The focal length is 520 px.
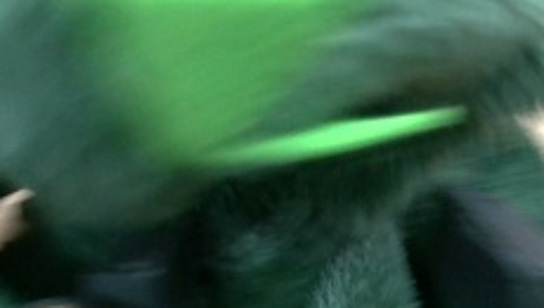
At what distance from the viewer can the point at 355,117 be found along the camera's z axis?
0.078 m

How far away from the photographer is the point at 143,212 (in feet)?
0.273

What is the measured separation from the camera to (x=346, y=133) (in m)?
0.077

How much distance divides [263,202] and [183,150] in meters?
0.021

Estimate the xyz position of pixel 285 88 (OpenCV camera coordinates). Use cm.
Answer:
(0.2, -0.9, 7.3)

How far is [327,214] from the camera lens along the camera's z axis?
89 mm

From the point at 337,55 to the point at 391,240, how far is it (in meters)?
0.039

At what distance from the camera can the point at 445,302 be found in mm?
91

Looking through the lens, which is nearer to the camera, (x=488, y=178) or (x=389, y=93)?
(x=389, y=93)

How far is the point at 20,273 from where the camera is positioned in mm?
119

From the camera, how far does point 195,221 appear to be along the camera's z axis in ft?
0.292

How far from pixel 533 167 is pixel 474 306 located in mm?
43

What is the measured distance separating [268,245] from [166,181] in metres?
0.023

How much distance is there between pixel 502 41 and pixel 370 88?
0.022 m

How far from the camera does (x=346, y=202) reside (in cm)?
8.9

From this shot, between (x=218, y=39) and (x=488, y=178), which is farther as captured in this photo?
(x=488, y=178)

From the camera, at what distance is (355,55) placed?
7.4 cm

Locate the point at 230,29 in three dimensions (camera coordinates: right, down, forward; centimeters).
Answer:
(-0.6, -1.7, 7.2)

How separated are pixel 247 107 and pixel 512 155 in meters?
0.068

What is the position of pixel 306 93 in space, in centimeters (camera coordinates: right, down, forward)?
(0.5, -0.8, 7.4)

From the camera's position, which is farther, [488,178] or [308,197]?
[488,178]
